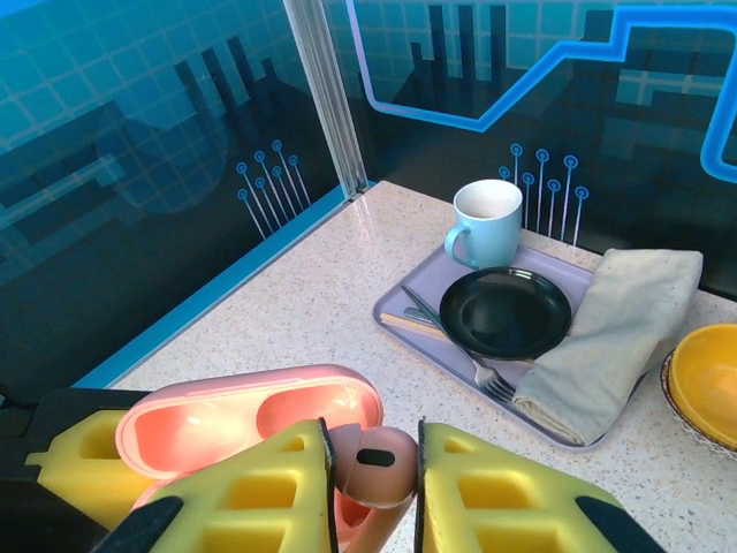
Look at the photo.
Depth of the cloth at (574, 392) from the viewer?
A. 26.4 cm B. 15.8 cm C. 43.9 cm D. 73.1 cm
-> C. 43.9 cm
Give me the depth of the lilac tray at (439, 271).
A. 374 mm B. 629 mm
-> B. 629 mm
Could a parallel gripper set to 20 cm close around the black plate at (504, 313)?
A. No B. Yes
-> B. Yes
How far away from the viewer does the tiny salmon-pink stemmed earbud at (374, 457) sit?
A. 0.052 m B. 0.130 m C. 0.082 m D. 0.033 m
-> C. 0.082 m
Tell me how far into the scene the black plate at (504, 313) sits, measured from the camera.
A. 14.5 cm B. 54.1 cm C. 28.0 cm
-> B. 54.1 cm
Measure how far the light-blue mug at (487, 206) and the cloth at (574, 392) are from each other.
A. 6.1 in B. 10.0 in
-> B. 10.0 in
